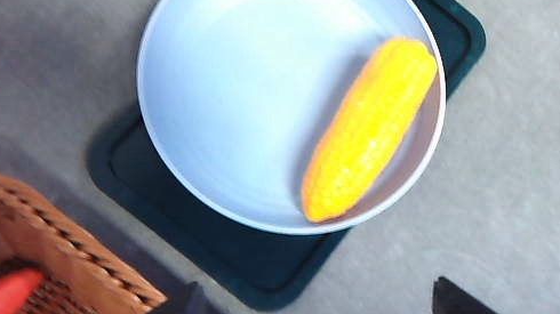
Q: in the end effector's frame, how should the end effector translate to align with the brown wicker basket seen at [92, 295]? No need to be exact. Reply in plain English. -> Approximately 13 centimeters to the left and 10 centimeters down.
Q: in the end effector's frame, how should the end effector translate to align with the light-blue plate seen at [257, 42]? No need to be exact. Reply in plain English. -> Approximately 5 centimeters to the left and 3 centimeters up.
Estimate depth: the brown wicker basket seen at [92, 295]. No need to be exact. Reply in plain English. -> The depth is 29 centimeters.
Determine the left-right offset of the corn seen at [378, 106] from the fingertips. No need to be exact. Reply in plain English. -> Looks like 4 centimeters to the right.
Given the gripper's current pointing direction, how far ahead of the fingertips is the light-blue plate seen at [257, 42]? No need to be exact. Reply in plain English. -> 28 centimeters.
Is the gripper going to be short of the corn seen at [378, 106] even after moving 10 centimeters in the direction it points? -> Yes.
